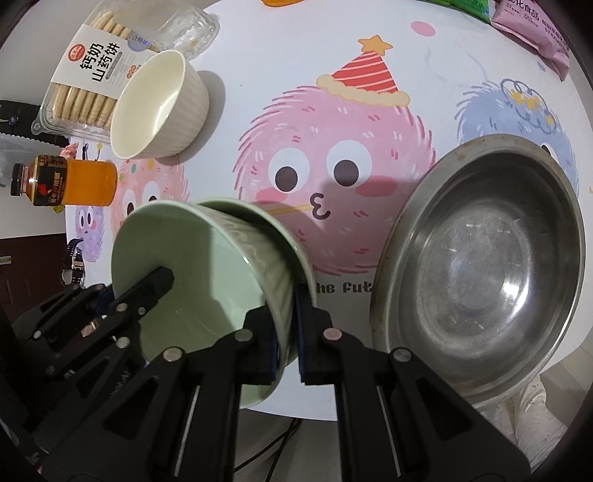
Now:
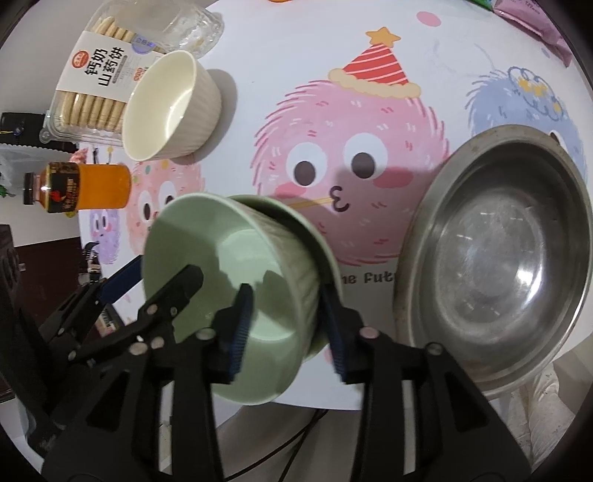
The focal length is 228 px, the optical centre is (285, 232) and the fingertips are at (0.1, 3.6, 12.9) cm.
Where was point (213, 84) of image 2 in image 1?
[203, 86]
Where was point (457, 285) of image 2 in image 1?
[440, 297]
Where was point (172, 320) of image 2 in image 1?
[139, 318]
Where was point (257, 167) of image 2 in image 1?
[239, 170]
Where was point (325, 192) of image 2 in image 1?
[306, 199]
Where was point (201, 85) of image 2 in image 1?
[190, 86]
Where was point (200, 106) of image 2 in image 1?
[188, 107]
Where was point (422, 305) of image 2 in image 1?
[402, 317]
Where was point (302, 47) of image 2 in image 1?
[293, 52]
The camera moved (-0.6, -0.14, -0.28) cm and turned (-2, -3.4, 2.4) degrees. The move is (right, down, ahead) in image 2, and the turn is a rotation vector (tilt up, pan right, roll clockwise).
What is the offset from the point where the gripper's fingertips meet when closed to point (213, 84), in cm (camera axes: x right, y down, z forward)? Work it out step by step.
Match in image 1: (203, 86)
Lens distortion: too large to triangulate
Depth by eye ≈ 17.4 cm
Right of the camera ≈ -6.8 cm
Down from the camera ≈ -13.9 cm
From the fingertips = (right, down, depth) - fingertips = (-6.8, -13.9, 17.4) - (0.1, 3.6, 12.9) = (-6.9, -17.5, 4.5) cm
If I closed now, would that point be between the fingertips? no
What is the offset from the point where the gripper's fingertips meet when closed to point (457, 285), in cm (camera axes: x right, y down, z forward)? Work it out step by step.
Match in image 1: (440, 297)
Lens distortion: too large to triangulate
Depth by eye ≈ 13.6 cm
Right of the camera ≈ 13.3 cm
Down from the camera ≈ 4.1 cm
From the fingertips = (right, down, depth) - fingertips = (13.3, 4.1, 13.6) - (0.1, 3.6, 12.9) = (13.2, 0.5, 0.7) cm
If I closed now, would that point be between the fingertips? no
